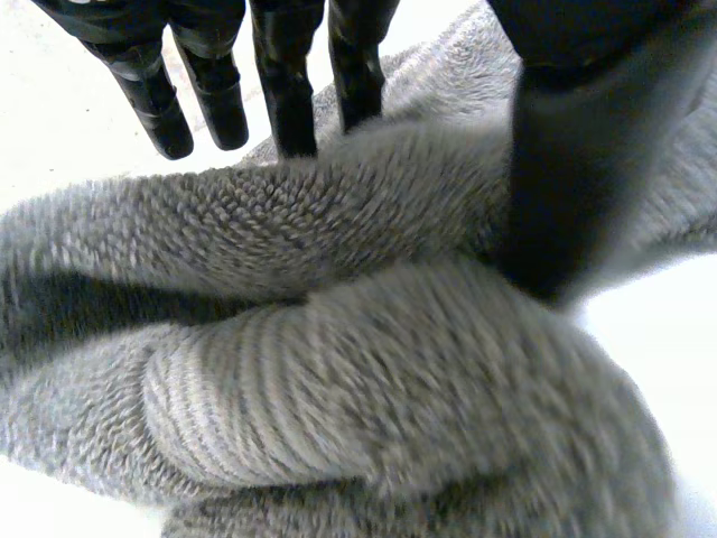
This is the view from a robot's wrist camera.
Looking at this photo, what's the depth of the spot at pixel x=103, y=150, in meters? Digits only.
0.564
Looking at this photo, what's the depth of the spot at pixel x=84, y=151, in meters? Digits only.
0.554
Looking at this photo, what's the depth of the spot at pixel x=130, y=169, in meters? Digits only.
0.587
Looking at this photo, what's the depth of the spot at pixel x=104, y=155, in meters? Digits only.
0.567
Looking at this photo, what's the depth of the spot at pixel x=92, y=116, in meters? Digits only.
0.547
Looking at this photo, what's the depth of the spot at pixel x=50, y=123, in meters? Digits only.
0.527
